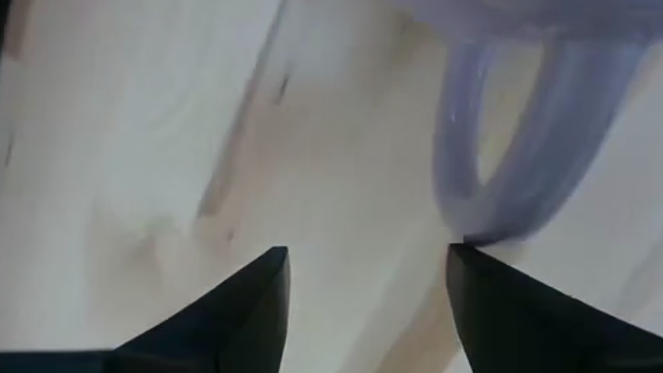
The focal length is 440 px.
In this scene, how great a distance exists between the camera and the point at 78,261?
0.607 ft

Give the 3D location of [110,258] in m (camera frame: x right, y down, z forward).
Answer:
(-0.093, 0.030, 0.183)

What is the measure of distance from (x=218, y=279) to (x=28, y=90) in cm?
10.2

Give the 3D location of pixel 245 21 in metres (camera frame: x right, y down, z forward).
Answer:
(-0.029, -0.056, 0.150)

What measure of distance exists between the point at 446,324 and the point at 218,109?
0.125 meters

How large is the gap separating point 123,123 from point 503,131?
138mm

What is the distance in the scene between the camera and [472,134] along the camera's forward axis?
154mm

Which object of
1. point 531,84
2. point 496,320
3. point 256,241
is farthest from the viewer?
point 256,241

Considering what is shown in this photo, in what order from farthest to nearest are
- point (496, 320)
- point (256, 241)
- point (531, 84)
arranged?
point (256, 241), point (531, 84), point (496, 320)

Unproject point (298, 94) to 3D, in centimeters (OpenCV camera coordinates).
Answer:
(-1.2, -3.2, 15.7)

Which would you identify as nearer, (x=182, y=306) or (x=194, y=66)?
(x=194, y=66)

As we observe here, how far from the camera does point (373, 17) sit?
147 mm

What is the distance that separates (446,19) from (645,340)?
112 mm

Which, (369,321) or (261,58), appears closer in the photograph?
(261,58)

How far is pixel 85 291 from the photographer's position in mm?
190

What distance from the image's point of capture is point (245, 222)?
0.572ft

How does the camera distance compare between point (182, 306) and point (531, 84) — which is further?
point (182, 306)

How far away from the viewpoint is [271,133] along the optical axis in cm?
16.2

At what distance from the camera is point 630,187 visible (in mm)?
160

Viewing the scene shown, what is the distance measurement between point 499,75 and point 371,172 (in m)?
0.055

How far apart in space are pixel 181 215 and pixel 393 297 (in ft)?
0.300

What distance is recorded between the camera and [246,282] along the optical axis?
0.272 ft

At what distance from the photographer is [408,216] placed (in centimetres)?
16.9
